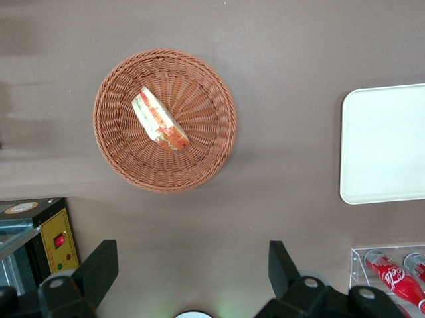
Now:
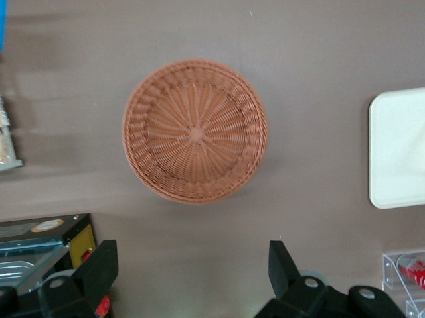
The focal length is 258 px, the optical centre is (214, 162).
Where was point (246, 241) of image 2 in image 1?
[217, 230]
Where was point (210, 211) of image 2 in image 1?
[182, 200]
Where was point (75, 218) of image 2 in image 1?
[50, 201]
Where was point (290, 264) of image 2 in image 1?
on the gripper
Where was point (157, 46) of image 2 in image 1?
[131, 34]
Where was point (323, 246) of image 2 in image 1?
[293, 239]
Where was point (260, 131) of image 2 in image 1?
[229, 123]
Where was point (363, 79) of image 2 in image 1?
[337, 74]
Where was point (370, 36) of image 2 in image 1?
[345, 30]
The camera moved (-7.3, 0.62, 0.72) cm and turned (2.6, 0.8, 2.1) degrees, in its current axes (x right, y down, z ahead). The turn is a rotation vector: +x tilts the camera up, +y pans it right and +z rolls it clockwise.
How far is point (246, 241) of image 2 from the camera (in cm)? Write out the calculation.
Same point in image 1: (217, 230)
Lens distortion: small
Corrected for the turn = (217, 230) rotated by (-2.6, -0.8, -2.1) degrees = (216, 243)
Disparity in x = 216 - 246 = -30 px
Pixels from centre = 216 - 214 = 2 px
Depth = (focal length × move right - pixels from centre × move ahead) / disparity = (258 × (-7.3) - 2 × 0.72) / (-30) = (-1883.4 - 1.44) / (-30) = -1884.84 / (-30) = 62.8 cm
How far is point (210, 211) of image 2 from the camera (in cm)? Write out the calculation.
Same point in image 1: (182, 200)
Lens distortion: small
Corrected for the turn = (182, 200) rotated by (-2.6, -0.8, -2.1) degrees = (180, 213)
Disparity in x = 180 - 210 = -30 px
Pixels from centre = 180 - 214 = -34 px
Depth = (focal length × move right - pixels from centre × move ahead) / disparity = (258 × (-7.3) - (-34) × 0.72) / (-30) = (-1883.4 - (-24.48)) / (-30) = -1858.92 / (-30) = 62.0 cm
